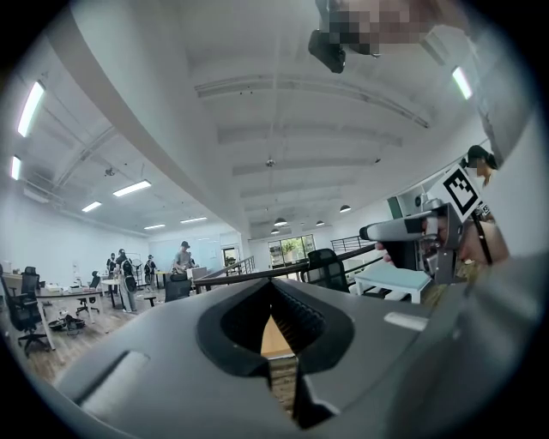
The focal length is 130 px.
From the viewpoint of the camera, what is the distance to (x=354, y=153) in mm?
3924

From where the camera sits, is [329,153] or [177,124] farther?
[329,153]

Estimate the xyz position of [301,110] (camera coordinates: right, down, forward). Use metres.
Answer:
(0.604, -2.341, 2.243)

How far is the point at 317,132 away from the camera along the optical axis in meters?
2.86

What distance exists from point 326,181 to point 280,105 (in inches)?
170.10

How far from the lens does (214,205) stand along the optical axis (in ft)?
7.61

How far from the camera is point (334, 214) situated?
8.60 m

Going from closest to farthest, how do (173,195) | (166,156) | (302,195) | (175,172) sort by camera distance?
(166,156), (175,172), (173,195), (302,195)

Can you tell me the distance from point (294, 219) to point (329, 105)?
7317mm

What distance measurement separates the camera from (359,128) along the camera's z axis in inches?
109.02

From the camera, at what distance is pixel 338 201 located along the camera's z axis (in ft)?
26.25

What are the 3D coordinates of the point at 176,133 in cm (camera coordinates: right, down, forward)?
(-102.6, -91.3, 102.3)

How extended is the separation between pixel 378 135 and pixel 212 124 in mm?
4772

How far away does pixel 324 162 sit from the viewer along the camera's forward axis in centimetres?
426.2

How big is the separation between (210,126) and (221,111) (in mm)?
372

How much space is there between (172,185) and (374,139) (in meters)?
6.99

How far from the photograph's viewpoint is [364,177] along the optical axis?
5.73 metres

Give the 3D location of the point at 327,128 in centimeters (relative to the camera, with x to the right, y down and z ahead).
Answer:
(139.2, -236.0, 278.5)

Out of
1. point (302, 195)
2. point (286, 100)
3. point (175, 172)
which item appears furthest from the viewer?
point (302, 195)

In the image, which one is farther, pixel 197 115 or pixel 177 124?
pixel 197 115

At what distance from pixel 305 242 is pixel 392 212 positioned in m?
5.64

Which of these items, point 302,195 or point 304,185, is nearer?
point 304,185

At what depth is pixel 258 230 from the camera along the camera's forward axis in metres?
9.25
